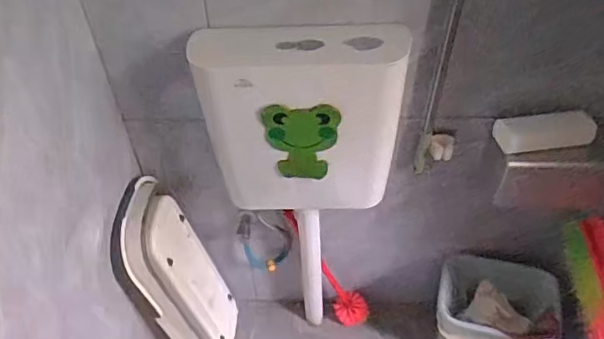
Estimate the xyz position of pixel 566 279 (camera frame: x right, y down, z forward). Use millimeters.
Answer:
(598, 249, 1160)

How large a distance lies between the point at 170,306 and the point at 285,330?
43.0 centimetres

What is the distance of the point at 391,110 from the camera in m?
0.88

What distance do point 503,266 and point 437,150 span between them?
44.9 cm

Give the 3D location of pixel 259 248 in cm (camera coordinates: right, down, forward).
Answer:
(-10.7, 20.2, 130.3)

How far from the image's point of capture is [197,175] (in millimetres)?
1176

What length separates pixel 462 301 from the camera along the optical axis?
1.32 metres

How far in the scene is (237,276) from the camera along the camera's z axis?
137.9cm

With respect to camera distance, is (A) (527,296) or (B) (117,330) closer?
(B) (117,330)

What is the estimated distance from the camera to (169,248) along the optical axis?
108.3 centimetres

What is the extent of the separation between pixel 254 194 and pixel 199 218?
27.6 centimetres

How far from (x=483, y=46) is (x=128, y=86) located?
731 millimetres

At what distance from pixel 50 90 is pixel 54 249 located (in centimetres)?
23.9

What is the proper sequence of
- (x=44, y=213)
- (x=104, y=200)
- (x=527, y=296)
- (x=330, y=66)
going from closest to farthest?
(x=44, y=213), (x=330, y=66), (x=104, y=200), (x=527, y=296)

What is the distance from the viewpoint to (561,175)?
1.09 metres

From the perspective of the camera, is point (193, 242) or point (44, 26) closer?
point (44, 26)

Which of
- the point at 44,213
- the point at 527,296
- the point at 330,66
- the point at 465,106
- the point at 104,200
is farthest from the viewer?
the point at 527,296

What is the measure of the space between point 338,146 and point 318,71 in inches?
5.62

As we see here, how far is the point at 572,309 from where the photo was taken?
117.4 centimetres

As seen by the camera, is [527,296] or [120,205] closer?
[120,205]

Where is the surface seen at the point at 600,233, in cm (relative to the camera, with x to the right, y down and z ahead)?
(59.9, 12.9, 102.9)

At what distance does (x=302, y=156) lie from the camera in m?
0.92

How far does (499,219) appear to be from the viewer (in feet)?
4.07
